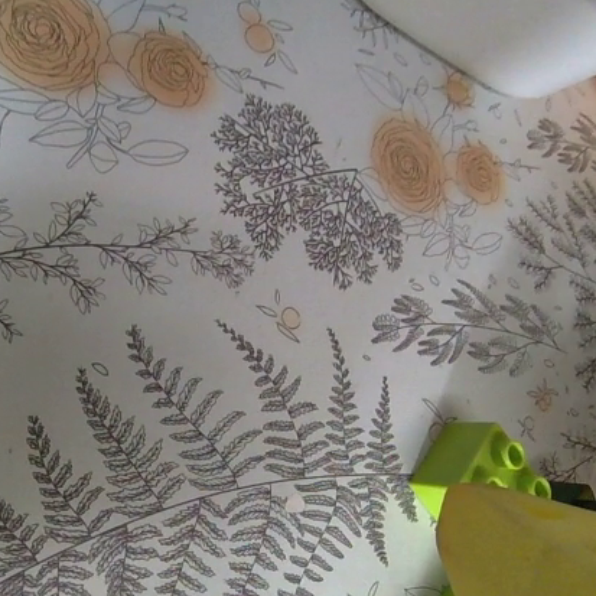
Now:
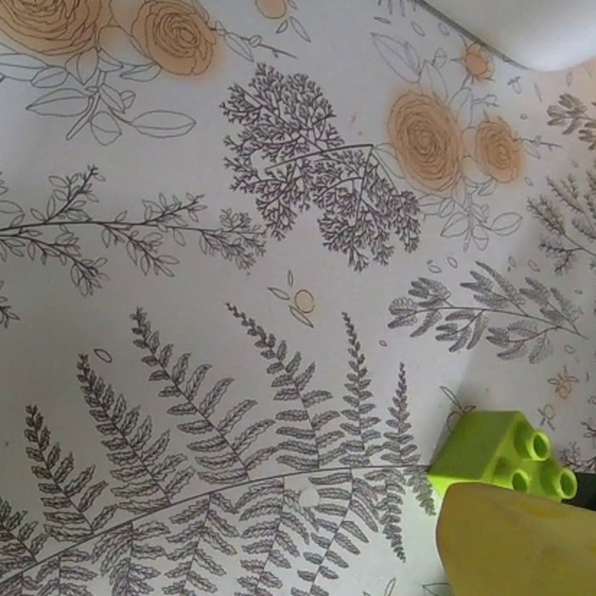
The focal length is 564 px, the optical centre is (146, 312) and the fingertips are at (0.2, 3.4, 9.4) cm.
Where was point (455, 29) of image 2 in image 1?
[436, 59]
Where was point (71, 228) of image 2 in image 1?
[71, 251]
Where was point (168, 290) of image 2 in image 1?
[161, 308]
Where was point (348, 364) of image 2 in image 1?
[333, 377]
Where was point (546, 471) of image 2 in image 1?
[522, 479]
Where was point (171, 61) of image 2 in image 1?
[164, 93]
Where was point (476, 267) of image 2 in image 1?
[458, 285]
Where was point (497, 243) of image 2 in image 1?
[477, 261]
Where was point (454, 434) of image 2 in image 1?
[436, 444]
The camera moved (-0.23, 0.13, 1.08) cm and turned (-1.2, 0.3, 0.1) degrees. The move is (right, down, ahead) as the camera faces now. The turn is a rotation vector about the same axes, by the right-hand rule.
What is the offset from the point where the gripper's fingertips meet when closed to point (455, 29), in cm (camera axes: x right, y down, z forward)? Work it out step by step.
Match in image 1: (436, 59)
Lens distortion: small
Corrected for the turn = (436, 59) rotated by (1.2, -0.3, -0.1) degrees = (435, 45)
Parallax in x = 435 - 455 = -20 px
Pixels from centre = 435 - 146 = 289 px
Depth = (focal length * move right - pixels from centre * move ahead) / parallax = (564 * (-0.23) - 289 * 1.08) / (-20) = (-129.72 - 312.12) / (-20) = -441.84 / (-20) = 22.1 cm
Right of the camera ≈ 12.3 cm
Down from the camera ≈ -11.2 cm
Offset = (right, down, depth) - fingertips = (12.3, -11.2, 22.1) - (0.2, 3.4, 9.4) = (12.1, -14.6, 12.7) cm
If I closed now, would that point be between the fingertips? no
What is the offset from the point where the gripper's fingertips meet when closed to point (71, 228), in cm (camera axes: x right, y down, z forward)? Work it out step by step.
Match in image 1: (71, 251)
Lens distortion: small
Corrected for the turn = (71, 251) rotated by (1.2, -0.3, -0.1) degrees = (68, 239)
Parallax in y = 239 - 228 = 11 px
Pixels from centre = 239 - 312 = -73 px
Depth = (focal length * move down - pixels from centre * move ahead) / parallax = (564 * 0.13 - (-73) * 1.08) / 11 = (73.32 - (-78.84)) / 11 = 152.16 / 11 = 13.8 cm
Right of the camera = (x - centre x) * depth / focal length = (71 - 146) * 13.8 / 564 = -1.8 cm
Down from the camera = (y - centre y) * depth / focal length = (228 - 312) * 13.8 / 564 = -2.1 cm
Offset = (right, down, depth) - fingertips = (-1.8, -2.1, 13.8) - (0.2, 3.4, 9.4) = (-2.0, -5.5, 4.4) cm
If I closed now, would that point be between the fingertips? no
